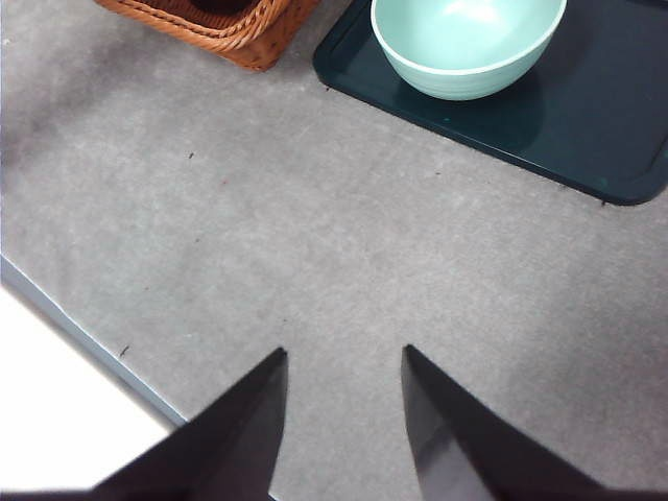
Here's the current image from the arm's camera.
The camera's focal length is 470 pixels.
Prompt: Based on the hand-eye camera, up or down to aim at the green bowl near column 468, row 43?
Response: Up

Prompt: find the forward offset of the green bowl from the fingertips along the gripper's axis
Response: 280 millimeters

Prompt: How far left or right of the fingertips is the green bowl?
Response: Right 93 millimeters

